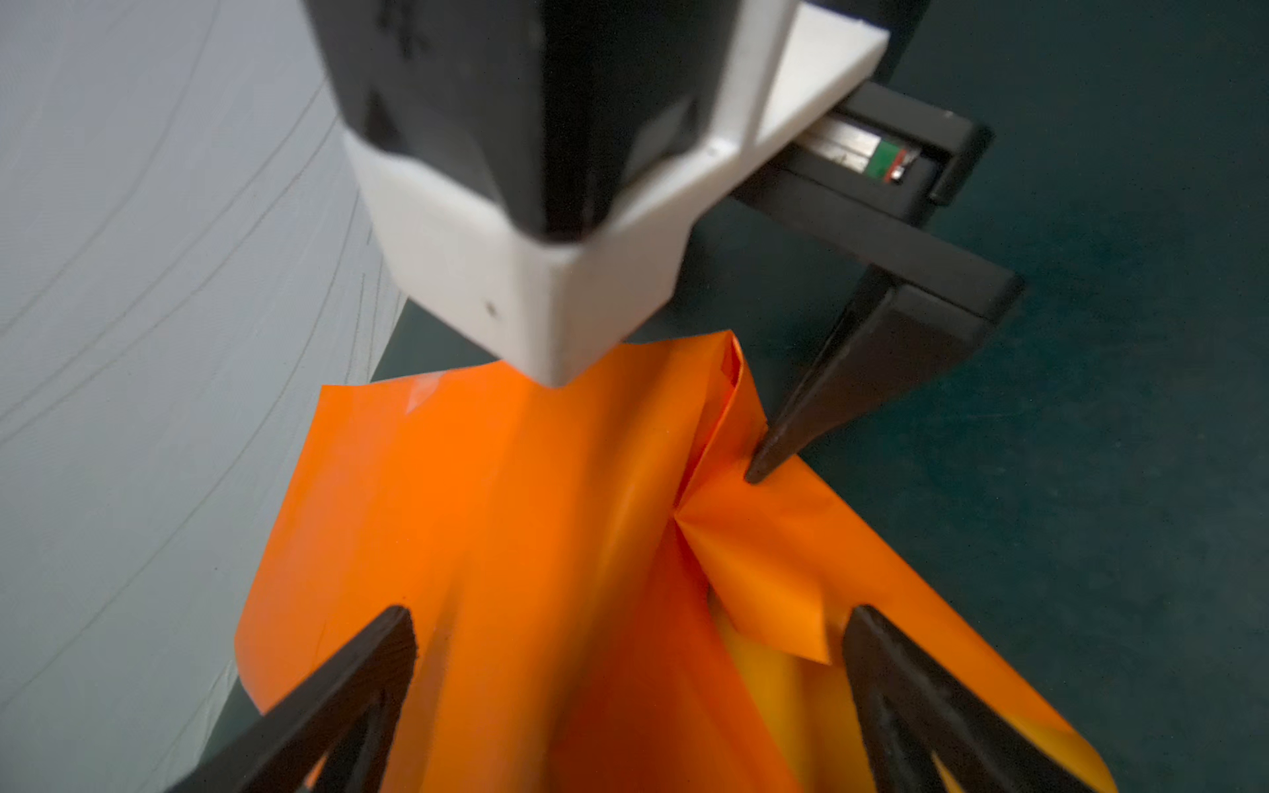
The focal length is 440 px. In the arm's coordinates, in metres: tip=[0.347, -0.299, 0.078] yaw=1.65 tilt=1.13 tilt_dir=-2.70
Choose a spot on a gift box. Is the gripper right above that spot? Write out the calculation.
Gift box: pixel (776, 687)
Spot straight below the gripper: (731, 644)
Error right in the image ≈ 0.010 m
Error up in the image ≈ -0.010 m
Image right, in the arm's axes = (cos(yaw), sin(yaw)) = (cos(1.65), sin(1.65)) = (-0.079, 0.997)
Image up, in the arm's axes = (-sin(yaw), cos(yaw)) = (-0.997, -0.079)
Move = error right * image right + error up * image up = 0.010 * (-0.079, 0.997) + (-0.010) * (-0.997, -0.079) = (0.009, 0.011) m
Goal = tip + move = (0.347, -0.299) + (0.009, 0.011) = (0.356, -0.288) m
Distance to move = sqrt(0.009^2 + 0.011^2) = 0.014 m
Lined up (within 0.02 m)? 0.014 < 0.02, so yes
